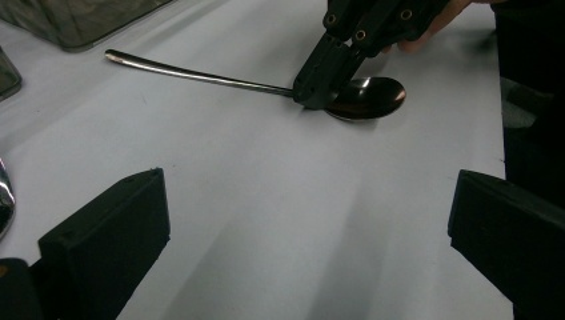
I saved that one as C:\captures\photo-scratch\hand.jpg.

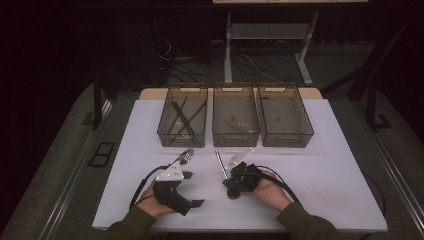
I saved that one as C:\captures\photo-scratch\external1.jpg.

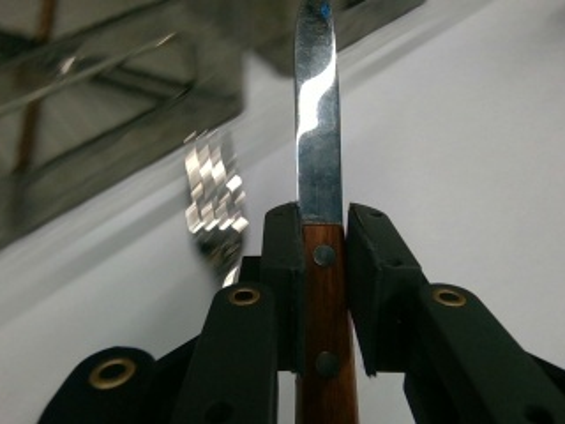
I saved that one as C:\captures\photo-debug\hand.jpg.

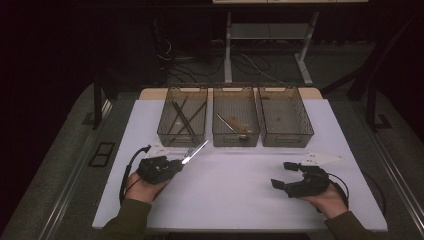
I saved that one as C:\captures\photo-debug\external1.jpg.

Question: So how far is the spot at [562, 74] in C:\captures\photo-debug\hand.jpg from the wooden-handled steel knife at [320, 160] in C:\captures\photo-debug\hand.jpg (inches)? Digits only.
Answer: 9.6

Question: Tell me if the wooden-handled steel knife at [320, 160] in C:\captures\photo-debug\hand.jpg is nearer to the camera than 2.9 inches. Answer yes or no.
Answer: no

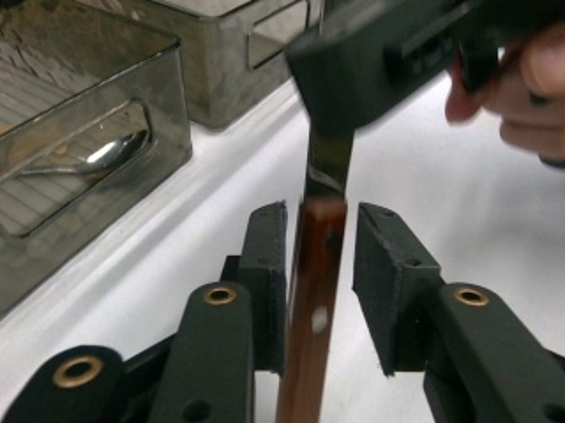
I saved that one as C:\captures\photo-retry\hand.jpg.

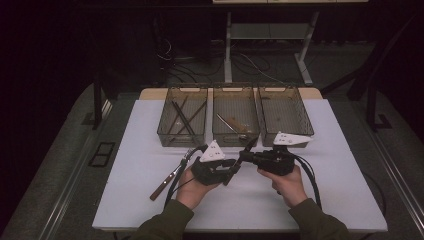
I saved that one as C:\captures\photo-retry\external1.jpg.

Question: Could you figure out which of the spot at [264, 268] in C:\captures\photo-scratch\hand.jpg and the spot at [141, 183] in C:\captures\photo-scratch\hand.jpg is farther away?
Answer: spot at [264, 268] in C:\captures\photo-scratch\hand.jpg

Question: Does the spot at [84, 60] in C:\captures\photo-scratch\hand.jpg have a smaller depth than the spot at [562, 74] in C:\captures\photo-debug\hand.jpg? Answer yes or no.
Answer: yes

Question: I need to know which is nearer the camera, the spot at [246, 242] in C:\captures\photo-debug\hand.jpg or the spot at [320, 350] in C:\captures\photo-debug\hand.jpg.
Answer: spot at [320, 350] in C:\captures\photo-debug\hand.jpg

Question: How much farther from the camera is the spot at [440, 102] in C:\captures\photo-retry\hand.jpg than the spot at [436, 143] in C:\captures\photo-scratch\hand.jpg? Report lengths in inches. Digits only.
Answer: 5.2

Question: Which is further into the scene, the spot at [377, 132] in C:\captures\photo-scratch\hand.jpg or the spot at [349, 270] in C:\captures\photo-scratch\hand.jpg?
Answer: spot at [377, 132] in C:\captures\photo-scratch\hand.jpg

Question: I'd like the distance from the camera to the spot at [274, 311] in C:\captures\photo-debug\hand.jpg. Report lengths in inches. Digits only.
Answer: 2.6

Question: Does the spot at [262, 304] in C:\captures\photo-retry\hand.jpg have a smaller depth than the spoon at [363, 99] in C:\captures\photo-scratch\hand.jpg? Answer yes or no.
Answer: yes

